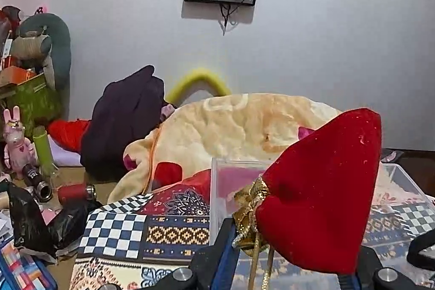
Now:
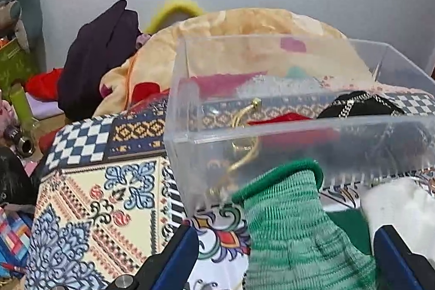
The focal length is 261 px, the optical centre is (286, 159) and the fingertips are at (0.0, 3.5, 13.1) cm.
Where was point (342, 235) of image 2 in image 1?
out of view
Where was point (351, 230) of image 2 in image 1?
out of view
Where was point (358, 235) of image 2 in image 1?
out of view
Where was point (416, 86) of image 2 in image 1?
[422, 193]
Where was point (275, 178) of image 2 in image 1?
out of view
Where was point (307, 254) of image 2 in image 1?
out of view
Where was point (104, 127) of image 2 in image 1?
[137, 225]
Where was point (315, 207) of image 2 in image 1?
out of view
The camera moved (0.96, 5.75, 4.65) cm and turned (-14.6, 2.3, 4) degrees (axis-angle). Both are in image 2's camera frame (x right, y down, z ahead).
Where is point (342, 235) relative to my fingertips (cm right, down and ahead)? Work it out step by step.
Same point in image 1: out of view, so can't triangulate
Depth: about 11.8 cm
Right of the camera: about 2.6 cm
Down from the camera: about 3.6 cm
Offset = (right, down, depth) - fingertips = (2.6, 3.6, 11.8) - (0.0, 3.5, 13.1) = (2.6, 0.1, -1.3) cm
Between the fingers? maybe
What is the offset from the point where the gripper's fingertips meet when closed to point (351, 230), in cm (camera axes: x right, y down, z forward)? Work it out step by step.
Same point in image 1: out of view, so can't triangulate
Depth: about 15.0 cm
Right of the camera: about 3.9 cm
Down from the camera: about 4.3 cm
Offset = (right, down, depth) - fingertips = (3.9, 4.3, 15.0) - (0.0, 3.5, 13.1) = (3.9, 0.8, 1.9) cm
Between the fingers? no
